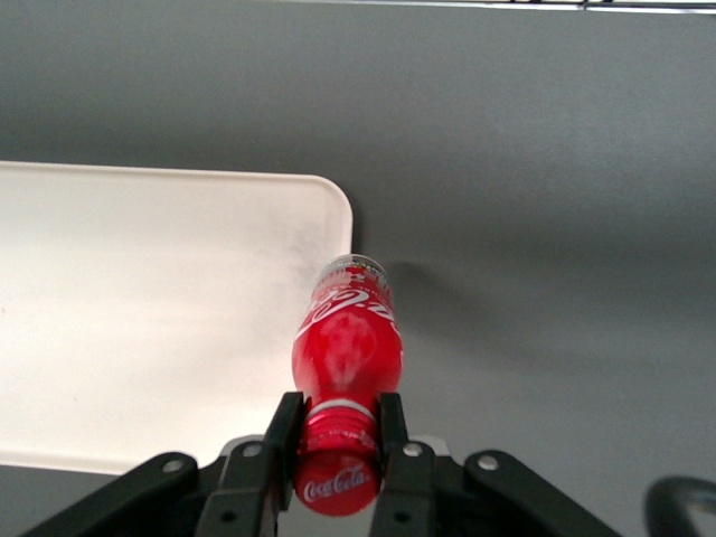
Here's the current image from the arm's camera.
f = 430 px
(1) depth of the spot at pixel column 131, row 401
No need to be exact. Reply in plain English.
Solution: I'd estimate 38 cm.
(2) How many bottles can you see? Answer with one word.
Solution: One
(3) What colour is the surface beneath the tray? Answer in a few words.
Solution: Grey
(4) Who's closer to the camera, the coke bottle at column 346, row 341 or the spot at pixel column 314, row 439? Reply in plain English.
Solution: The spot at pixel column 314, row 439 is nearer the lens.
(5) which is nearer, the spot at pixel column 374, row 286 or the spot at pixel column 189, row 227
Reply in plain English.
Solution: It looks like the spot at pixel column 374, row 286 is nearer.
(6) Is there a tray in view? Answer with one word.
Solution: Yes
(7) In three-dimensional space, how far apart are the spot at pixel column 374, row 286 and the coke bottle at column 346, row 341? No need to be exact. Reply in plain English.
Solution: It comes to 6 cm.
